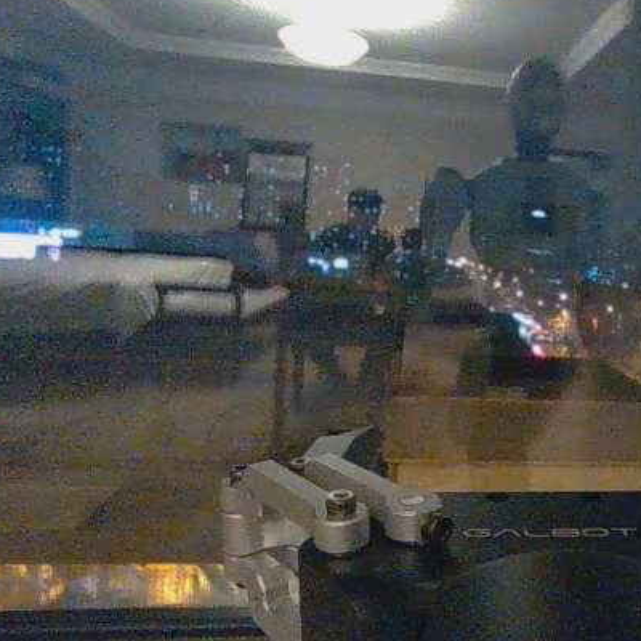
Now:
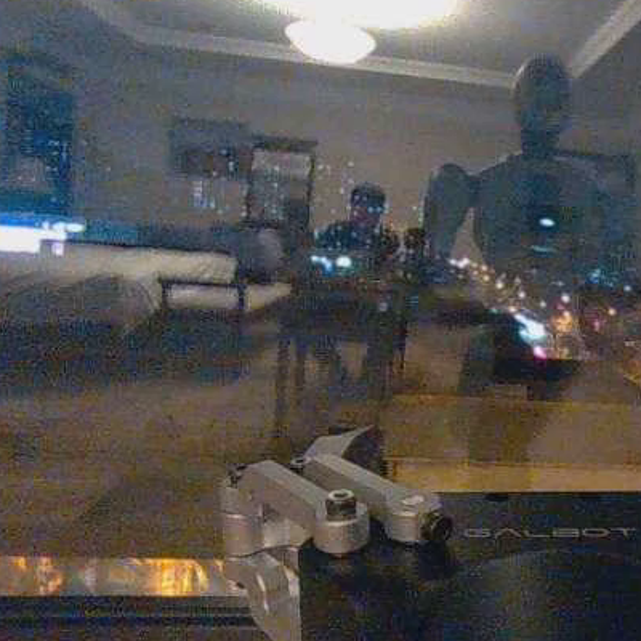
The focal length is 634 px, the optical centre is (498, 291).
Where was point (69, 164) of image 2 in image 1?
[63, 170]
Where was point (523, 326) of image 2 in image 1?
[521, 324]
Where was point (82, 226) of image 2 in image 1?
[78, 232]
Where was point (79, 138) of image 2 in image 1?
[73, 144]
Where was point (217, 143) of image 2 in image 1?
[212, 147]
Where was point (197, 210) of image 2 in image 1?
[193, 214]
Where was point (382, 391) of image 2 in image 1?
[381, 393]
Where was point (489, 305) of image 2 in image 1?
[487, 304]
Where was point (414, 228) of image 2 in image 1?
[411, 228]
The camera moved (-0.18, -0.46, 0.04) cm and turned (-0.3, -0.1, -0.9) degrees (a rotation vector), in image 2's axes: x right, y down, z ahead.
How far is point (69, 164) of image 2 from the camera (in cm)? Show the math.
Match in image 1: (63, 170)
Lens distortion: small
With the camera's turn undone = (63, 170) rotated by (0.3, 0.1, 0.9) degrees = (66, 160)
Shift in y = 160 - 164 = -4 px, too small to triangulate
Depth by eye ≈ 63.3 cm
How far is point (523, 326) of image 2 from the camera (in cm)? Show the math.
Match in image 1: (521, 324)
Lens distortion: small
With the camera's turn undone = (521, 324) rotated by (0.3, 0.1, 0.9) degrees = (522, 321)
Shift in y = 321 - 326 = -5 px, too small to triangulate
Depth by eye ≈ 71.3 cm
